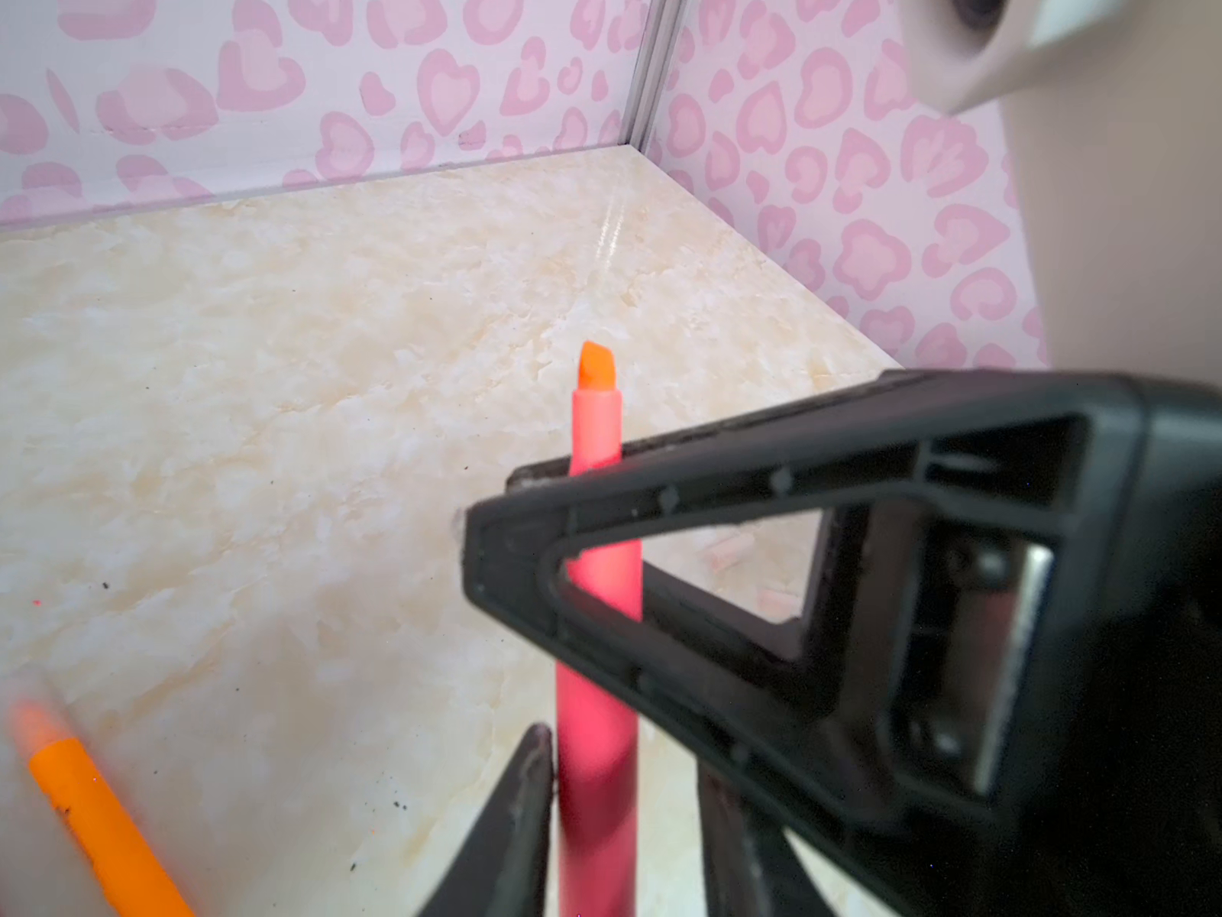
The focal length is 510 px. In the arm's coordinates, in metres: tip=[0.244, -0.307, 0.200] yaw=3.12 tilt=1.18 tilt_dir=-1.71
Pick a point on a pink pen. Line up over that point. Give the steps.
Pink pen: at (594, 717)
Where the gripper would land: (619, 754)
Offset right in the picture ~ -0.007 m
Offset up in the picture ~ 0.003 m
Picture right, in the arm's axes = (cos(yaw), sin(yaw)) = (cos(3.12), sin(3.12)) = (-1.000, 0.022)
Picture up, in the arm's axes = (-sin(yaw), cos(yaw)) = (-0.022, -1.000)
Move = offset right * picture right + offset up * picture up = -0.007 * (-1.000, 0.022) + 0.003 * (-0.022, -1.000) = (0.007, -0.003) m
New position = tip + move = (0.244, -0.307) + (0.007, -0.003) = (0.251, -0.310) m
Length of the move = sqrt(0.007**2 + (-0.003)**2) = 0.008 m
Lined up before the move (within 0.02 m)? 0.008 < 0.02, so yes
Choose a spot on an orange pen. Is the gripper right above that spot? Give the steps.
Orange pen: at (90, 813)
Where the gripper would land: (619, 754)
Offset right in the picture ~ -0.161 m
Offset up in the picture ~ 0.011 m (measured in the arm's xy plane; from this camera angle, the point appears below the landing spot)
Picture right, in the arm's axes = (cos(yaw), sin(yaw)) = (cos(3.12), sin(3.12)) = (-1.000, 0.022)
Picture up, in the arm's axes = (-sin(yaw), cos(yaw)) = (-0.022, -1.000)
Move = offset right * picture right + offset up * picture up = -0.161 * (-1.000, 0.022) + 0.011 * (-0.022, -1.000) = (0.161, -0.015) m
New position = tip + move = (0.244, -0.307) + (0.161, -0.015) = (0.405, -0.322) m
Length of the move = sqrt(0.161**2 + (-0.015)**2) = 0.162 m
Lined up (within 0.02 m)? 0.162 >= 0.02, so no
